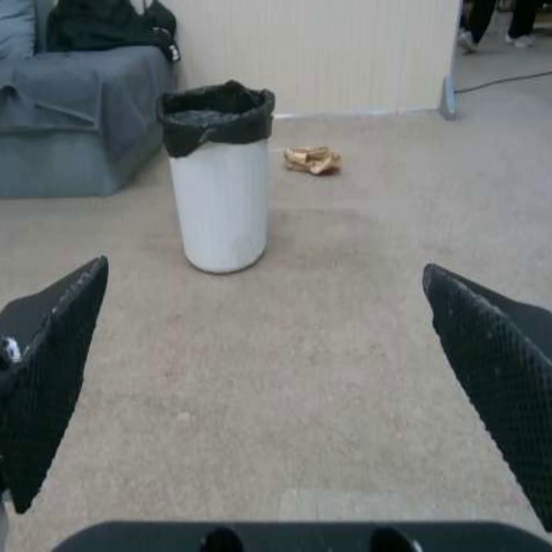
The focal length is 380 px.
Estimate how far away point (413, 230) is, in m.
0.91
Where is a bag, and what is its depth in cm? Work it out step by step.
Location: (205, 123)
Edge pixels: (163, 127), (274, 104)
Apparent size = sqrt((274 - 163)^2 + (127 - 104)^2) = 113 px
True size: about 22.1 cm
Depth = focal length * true size / apparent size = 380 * 22.1 / 113 = 74.3 cm
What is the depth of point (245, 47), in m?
1.69
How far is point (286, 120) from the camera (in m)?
1.74
